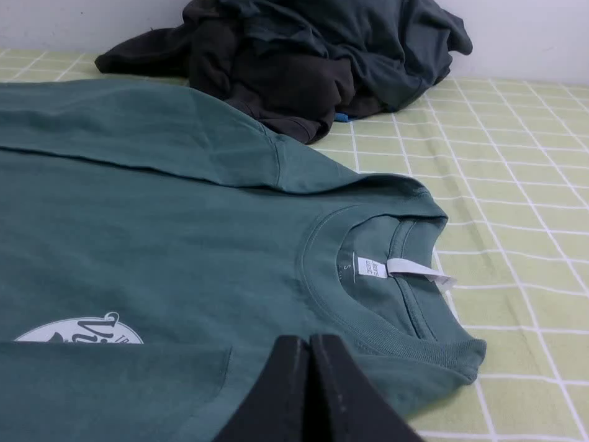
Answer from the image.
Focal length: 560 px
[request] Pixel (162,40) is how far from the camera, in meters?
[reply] Roughly 0.636 meters.
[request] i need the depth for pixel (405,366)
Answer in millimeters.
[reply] Roughly 298 millimeters.
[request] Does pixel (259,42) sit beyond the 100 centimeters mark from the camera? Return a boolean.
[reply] False
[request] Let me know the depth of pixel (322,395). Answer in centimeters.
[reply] Roughly 9.2 centimeters.
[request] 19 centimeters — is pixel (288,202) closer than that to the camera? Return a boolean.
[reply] False
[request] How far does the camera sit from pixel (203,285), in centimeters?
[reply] Roughly 36.0 centimeters.
